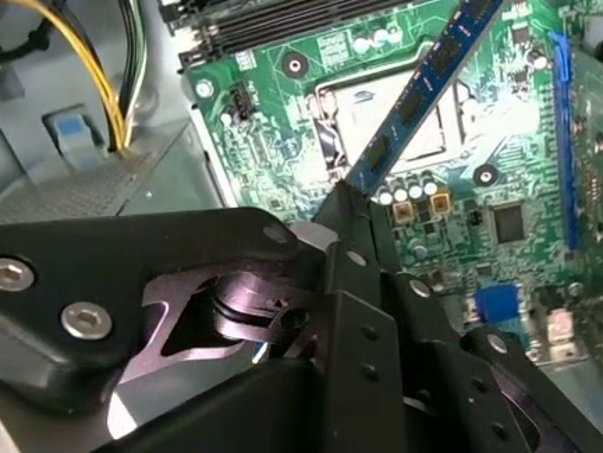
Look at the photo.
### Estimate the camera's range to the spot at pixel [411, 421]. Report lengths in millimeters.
88

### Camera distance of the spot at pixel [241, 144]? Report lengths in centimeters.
27.2

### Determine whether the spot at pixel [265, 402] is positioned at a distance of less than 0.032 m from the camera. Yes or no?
No

